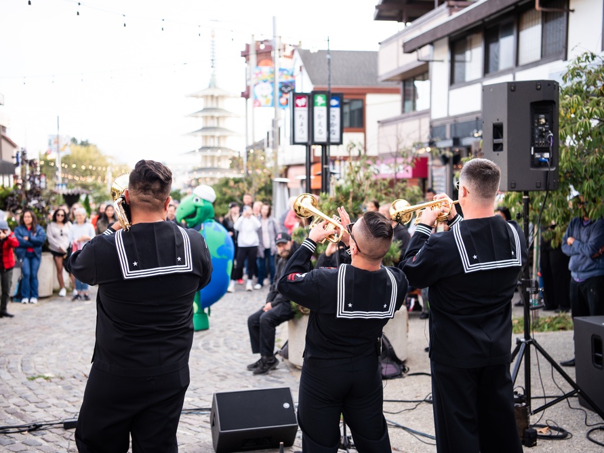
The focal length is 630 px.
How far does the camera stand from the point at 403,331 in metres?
7.38

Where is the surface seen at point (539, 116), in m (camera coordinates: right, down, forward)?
(2.11, -0.97, 5.52)

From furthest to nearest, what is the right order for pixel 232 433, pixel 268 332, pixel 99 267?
1. pixel 268 332
2. pixel 232 433
3. pixel 99 267

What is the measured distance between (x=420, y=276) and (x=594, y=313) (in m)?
4.26

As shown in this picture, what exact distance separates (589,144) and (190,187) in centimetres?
6478

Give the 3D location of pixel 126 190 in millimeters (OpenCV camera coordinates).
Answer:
(-951, -193, 3420)

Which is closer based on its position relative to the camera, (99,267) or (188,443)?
(99,267)

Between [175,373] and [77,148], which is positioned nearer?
[175,373]

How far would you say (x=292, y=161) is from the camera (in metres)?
35.9

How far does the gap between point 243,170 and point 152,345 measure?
30814 millimetres

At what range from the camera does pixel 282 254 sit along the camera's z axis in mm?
8085

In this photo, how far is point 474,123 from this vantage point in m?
17.4

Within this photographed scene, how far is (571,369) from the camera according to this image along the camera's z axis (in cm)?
681

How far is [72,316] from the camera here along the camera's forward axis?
10.9 meters

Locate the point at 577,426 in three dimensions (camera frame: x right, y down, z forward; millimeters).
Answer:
(2336, 1701, 5282)

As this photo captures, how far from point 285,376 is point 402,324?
1.49m

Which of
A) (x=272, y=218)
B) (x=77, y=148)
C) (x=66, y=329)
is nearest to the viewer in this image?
(x=66, y=329)

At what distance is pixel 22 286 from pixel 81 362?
16.9 feet

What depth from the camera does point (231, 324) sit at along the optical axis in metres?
10.1

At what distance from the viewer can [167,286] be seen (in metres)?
3.32

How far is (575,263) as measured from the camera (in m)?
7.17

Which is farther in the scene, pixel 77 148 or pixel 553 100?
pixel 77 148

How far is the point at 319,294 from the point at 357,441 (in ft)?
2.96
